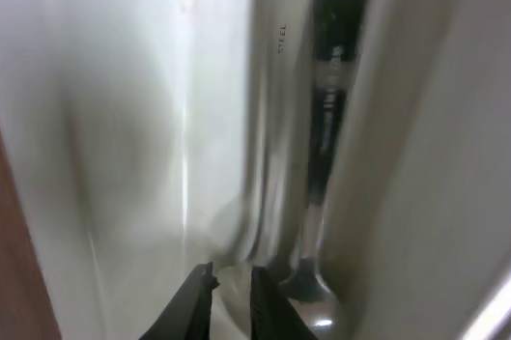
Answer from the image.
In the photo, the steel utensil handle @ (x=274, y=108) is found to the right of the gripper.
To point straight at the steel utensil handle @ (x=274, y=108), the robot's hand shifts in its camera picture up.
